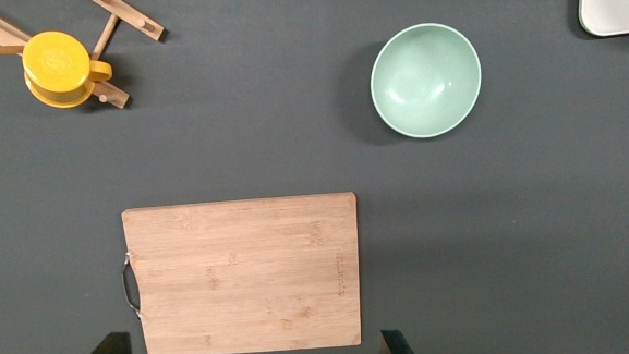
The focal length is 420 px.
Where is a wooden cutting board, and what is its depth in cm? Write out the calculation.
Pixel: (254, 275)
Opposite edges: (138, 284), (357, 268)
Size in pixels = sqrt((357 - 138)^2 + (284 - 268)^2) = 220 px
Real size: about 32.2 cm
Depth = focal length * real size / size in pixels = 420 * 32.2 / 220 = 61.5 cm
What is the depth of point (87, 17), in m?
0.540
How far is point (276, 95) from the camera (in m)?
0.564
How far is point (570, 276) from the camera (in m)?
0.626
